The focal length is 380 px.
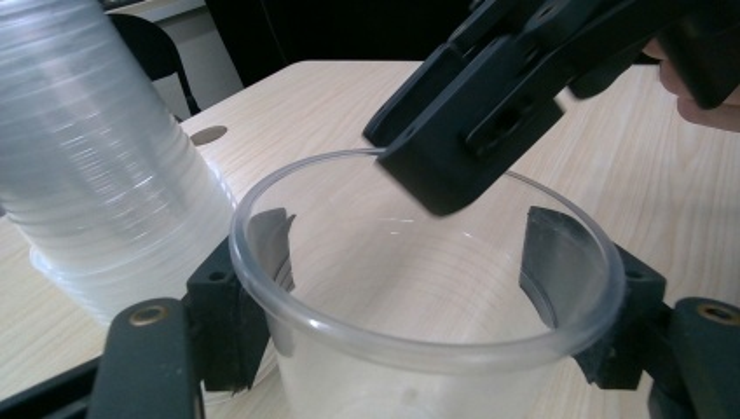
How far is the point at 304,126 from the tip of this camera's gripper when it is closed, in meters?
0.323

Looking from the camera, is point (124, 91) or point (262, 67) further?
point (262, 67)

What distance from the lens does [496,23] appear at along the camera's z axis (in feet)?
0.409

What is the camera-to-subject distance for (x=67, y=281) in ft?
0.437

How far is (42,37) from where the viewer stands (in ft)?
0.335

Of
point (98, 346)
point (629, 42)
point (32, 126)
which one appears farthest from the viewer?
point (98, 346)

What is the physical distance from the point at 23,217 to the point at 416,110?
130 millimetres

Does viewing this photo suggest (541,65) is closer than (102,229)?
Yes

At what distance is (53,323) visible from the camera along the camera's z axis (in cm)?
24.2

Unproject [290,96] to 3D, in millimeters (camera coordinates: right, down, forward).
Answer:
(-105, -148, 497)

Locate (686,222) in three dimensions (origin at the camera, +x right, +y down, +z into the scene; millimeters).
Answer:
(177, 7, 210)

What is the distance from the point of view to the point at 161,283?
5.29 inches

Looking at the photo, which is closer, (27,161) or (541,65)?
(541,65)

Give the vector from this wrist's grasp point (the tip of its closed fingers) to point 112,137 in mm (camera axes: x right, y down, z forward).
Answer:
(-90, -30, 4)

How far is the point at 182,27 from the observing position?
4.316 feet

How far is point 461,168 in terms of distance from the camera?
0.299 feet

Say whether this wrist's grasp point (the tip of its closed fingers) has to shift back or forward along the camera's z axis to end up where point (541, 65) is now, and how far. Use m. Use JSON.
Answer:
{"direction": "back", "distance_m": 0.033}

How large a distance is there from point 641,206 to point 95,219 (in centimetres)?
27.2

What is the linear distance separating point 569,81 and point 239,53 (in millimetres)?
1426

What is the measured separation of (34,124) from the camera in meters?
0.105

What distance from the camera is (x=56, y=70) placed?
0.105 meters

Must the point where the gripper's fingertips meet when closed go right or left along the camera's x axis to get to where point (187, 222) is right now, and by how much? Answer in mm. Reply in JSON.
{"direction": "left", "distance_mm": 76}

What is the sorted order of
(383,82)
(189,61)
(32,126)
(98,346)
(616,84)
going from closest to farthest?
(32,126) < (98,346) < (616,84) < (383,82) < (189,61)

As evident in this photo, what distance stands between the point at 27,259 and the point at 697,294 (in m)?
0.453

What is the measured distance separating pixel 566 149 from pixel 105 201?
28.9 centimetres

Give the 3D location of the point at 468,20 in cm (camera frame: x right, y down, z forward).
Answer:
(3.5, -6.7, 13.3)

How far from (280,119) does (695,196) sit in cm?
38.3
